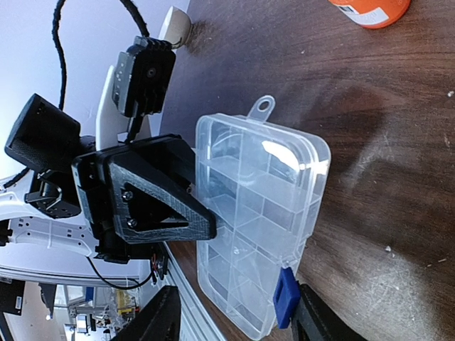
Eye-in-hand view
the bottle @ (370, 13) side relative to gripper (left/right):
Right.
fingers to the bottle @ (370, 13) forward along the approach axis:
3 inches.
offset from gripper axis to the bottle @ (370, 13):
Right by 3 inches, then up by 5 inches.
